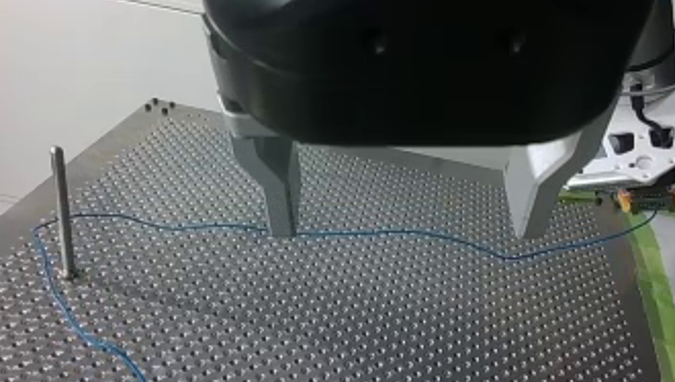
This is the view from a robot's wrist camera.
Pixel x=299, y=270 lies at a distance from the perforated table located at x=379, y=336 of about 0.136 metres.
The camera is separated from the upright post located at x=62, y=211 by 0.649 metres.
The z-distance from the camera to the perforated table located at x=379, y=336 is 0.670 metres.
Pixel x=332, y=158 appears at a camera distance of 1.010 metres.
